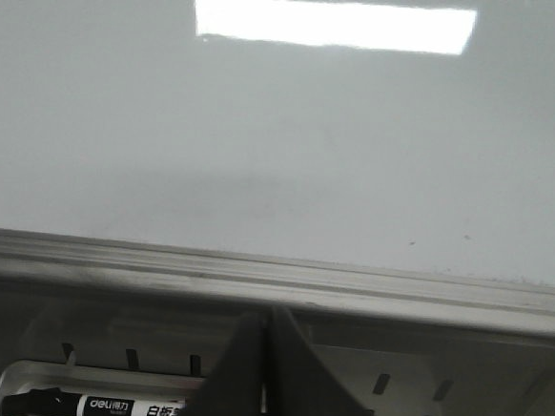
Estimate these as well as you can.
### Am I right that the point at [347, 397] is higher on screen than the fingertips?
no

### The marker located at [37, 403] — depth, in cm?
28.7

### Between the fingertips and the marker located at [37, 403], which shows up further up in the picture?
the fingertips

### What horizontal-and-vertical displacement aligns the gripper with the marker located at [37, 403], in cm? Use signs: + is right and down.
-13.9, +13.5

